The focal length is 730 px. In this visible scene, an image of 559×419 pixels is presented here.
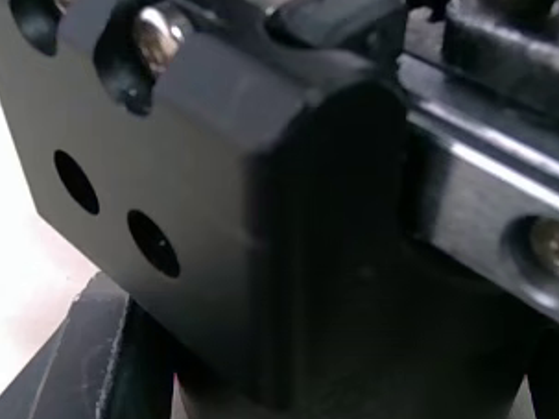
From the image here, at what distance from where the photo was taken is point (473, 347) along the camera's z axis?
2.70 inches

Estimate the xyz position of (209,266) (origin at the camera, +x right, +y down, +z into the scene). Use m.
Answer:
(-0.005, 0.004, 0.055)

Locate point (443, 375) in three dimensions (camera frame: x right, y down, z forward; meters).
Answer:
(0.016, 0.016, 0.071)

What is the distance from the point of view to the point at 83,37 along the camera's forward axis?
55 millimetres

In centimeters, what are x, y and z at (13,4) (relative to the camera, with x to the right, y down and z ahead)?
(-2.2, -1.7, 5.9)

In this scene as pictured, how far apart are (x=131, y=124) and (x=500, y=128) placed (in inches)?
1.06

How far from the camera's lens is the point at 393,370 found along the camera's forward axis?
6.7 cm

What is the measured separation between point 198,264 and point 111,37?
0.018 metres

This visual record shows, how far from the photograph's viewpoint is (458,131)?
5.2 centimetres

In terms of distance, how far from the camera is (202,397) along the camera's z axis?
0.081 metres

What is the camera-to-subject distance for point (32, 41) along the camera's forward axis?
0.060m

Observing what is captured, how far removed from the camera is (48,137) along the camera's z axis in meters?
0.063

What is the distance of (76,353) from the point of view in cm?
6.8

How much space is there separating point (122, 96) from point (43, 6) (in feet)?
0.041

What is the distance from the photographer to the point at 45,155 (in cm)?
6.5

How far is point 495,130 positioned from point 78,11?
3.2 centimetres
